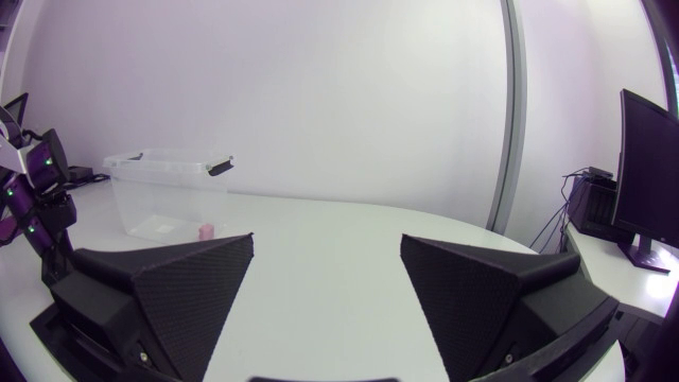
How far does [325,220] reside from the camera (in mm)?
646

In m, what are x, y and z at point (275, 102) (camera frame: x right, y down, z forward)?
(-0.175, -0.245, 0.735)

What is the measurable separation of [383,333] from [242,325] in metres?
0.186

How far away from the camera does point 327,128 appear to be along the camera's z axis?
76.2 cm

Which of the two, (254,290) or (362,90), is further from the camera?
(362,90)

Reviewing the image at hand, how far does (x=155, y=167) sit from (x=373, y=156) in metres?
0.636

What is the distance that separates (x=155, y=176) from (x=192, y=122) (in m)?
0.440

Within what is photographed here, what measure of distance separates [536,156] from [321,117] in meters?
1.116

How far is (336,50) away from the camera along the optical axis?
27.53 inches

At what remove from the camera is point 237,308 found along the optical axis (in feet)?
0.945

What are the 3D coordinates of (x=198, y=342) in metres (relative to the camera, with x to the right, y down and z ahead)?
(-0.042, 0.052, 0.055)

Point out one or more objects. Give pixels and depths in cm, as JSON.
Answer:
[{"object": "container", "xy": [170, 191], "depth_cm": 38.7}]

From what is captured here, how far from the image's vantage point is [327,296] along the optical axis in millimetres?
342

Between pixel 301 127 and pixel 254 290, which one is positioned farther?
pixel 301 127

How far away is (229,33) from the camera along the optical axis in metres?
0.666

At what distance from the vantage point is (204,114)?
0.732 metres

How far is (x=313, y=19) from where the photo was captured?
66.9 centimetres

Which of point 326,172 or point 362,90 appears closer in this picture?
point 362,90
